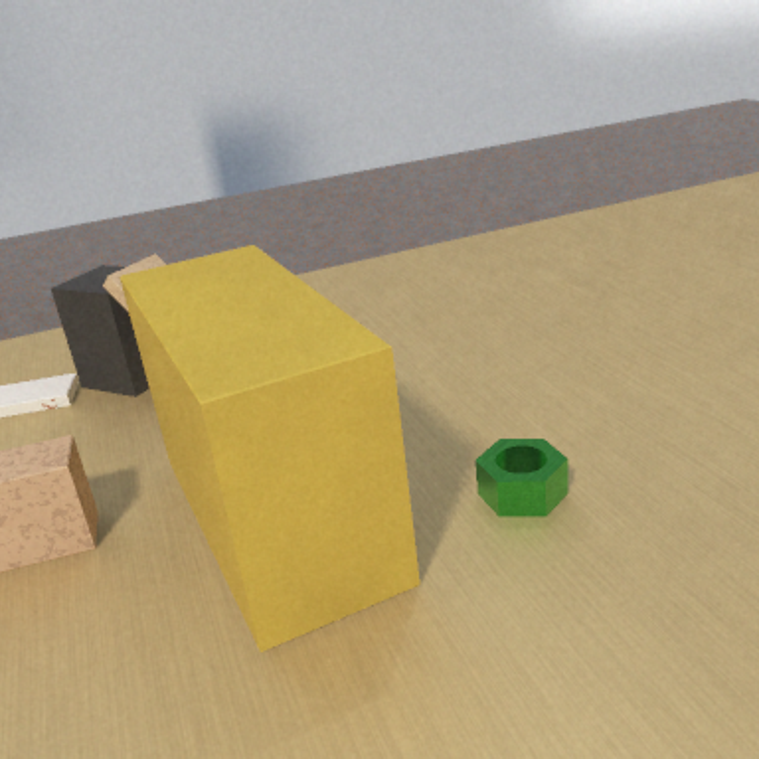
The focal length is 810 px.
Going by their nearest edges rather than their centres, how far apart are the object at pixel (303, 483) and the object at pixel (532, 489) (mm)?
54mm.

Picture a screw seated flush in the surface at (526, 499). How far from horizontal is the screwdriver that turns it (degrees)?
0 deg.

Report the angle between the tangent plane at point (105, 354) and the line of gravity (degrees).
0 deg.

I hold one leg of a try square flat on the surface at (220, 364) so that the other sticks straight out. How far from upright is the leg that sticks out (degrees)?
0 deg.

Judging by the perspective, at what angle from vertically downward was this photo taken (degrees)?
64 deg.

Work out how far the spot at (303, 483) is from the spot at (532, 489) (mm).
123mm.

